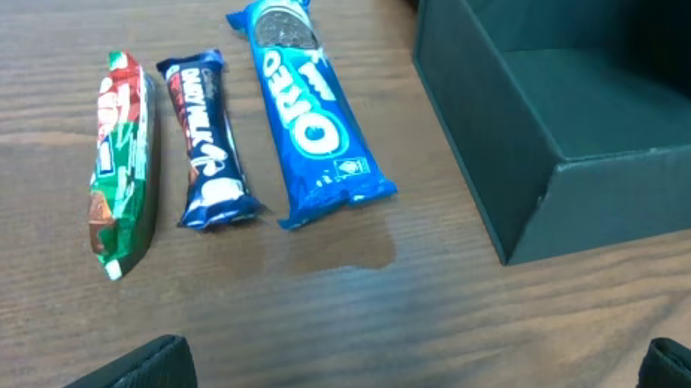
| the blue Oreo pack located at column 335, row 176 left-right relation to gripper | Left |
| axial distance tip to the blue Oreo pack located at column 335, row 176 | 0.146 meters |
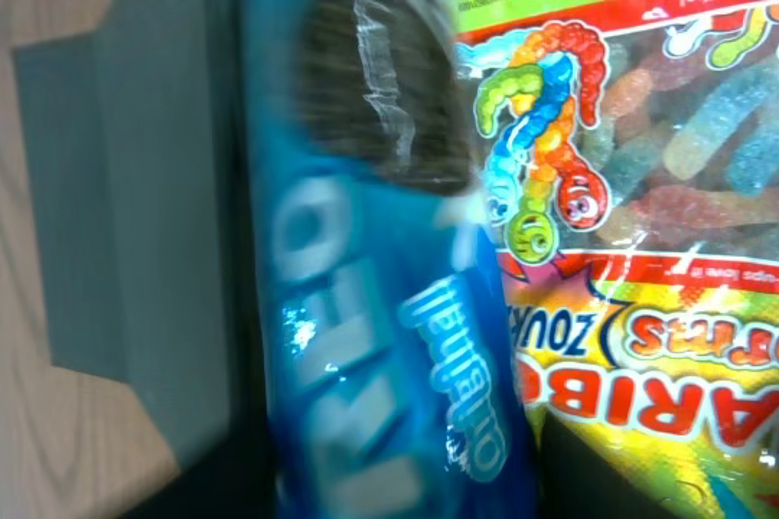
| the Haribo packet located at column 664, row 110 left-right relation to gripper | Right |
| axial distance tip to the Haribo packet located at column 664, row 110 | 0.066 meters |
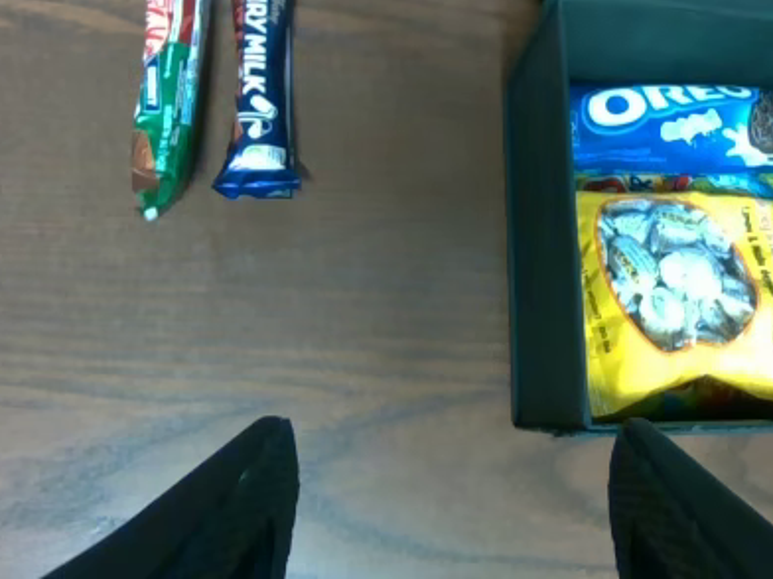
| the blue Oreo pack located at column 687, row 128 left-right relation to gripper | Right |
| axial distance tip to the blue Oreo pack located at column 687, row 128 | 0.231 meters |
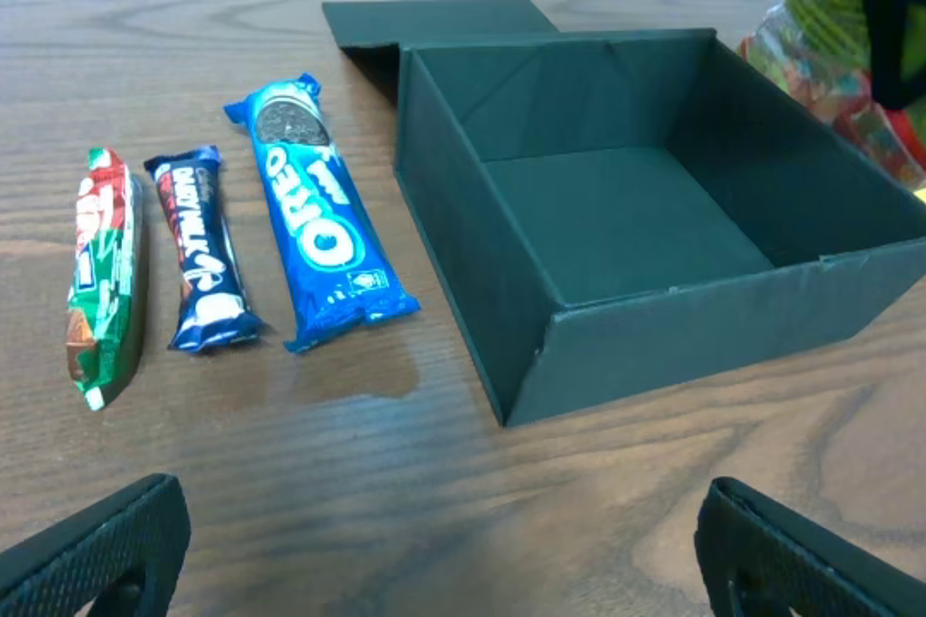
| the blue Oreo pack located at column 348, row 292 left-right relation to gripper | Left |
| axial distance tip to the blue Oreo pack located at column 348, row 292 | 0.146 meters |
